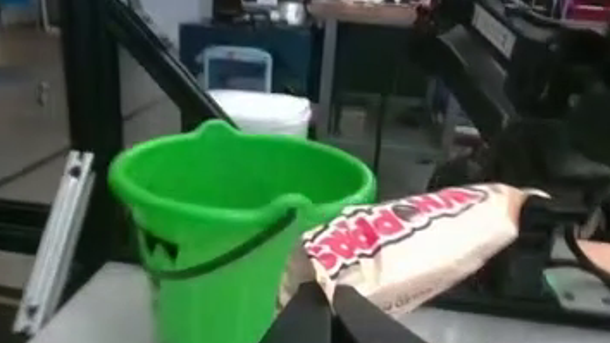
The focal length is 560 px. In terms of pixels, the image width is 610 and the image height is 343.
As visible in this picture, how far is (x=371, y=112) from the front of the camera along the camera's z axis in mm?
2984

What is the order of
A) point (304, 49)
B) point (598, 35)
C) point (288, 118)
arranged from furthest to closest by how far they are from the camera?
1. point (304, 49)
2. point (288, 118)
3. point (598, 35)

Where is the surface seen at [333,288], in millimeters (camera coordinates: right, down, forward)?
(5, 22, 105)

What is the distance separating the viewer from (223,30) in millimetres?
2304

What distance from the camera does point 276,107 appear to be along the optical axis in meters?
2.144

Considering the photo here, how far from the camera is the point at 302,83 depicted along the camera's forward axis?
2329mm

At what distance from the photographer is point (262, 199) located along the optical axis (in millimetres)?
428

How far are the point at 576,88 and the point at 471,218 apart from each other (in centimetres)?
27.8

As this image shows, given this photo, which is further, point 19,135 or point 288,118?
point 19,135

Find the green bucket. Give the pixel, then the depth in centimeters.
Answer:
(235, 236), 29.5 centimeters

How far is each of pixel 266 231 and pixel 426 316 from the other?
0.704 feet

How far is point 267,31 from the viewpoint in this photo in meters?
2.290

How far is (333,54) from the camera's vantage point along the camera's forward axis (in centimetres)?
233.5

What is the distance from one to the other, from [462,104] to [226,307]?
29.1cm

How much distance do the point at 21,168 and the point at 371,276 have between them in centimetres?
301.9

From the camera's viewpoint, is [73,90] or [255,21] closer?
[73,90]

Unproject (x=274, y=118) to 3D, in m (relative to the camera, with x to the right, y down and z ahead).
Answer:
(-0.111, -0.188, 2.028)

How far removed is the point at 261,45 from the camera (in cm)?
231.6
